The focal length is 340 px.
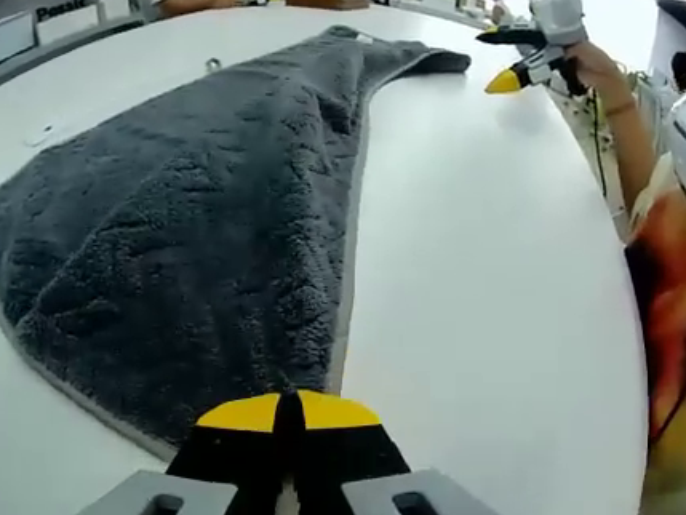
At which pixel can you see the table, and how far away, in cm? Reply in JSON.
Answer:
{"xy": [485, 311], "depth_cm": 17.0}

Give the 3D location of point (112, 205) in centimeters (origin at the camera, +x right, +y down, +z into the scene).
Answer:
(-13.7, -3.1, 16.8)

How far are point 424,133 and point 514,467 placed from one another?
0.283m

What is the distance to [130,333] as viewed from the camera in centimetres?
12.4

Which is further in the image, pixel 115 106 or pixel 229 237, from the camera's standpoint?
pixel 115 106

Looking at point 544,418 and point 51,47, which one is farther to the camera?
point 51,47

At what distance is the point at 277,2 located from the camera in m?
1.178

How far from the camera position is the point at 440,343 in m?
0.153

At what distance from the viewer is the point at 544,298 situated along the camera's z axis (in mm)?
181

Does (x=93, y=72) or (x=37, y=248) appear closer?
(x=37, y=248)

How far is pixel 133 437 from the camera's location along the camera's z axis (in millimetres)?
99

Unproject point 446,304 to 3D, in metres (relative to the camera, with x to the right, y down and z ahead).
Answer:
(0.055, 0.024, 0.170)

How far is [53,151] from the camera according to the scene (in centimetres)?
21.0

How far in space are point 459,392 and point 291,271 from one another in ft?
0.311

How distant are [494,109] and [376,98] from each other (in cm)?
18.1

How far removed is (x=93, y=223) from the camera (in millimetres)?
157

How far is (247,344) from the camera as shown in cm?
12.9

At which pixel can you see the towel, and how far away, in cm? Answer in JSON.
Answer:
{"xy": [197, 199], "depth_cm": 17.0}

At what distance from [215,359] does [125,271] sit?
0.064 meters
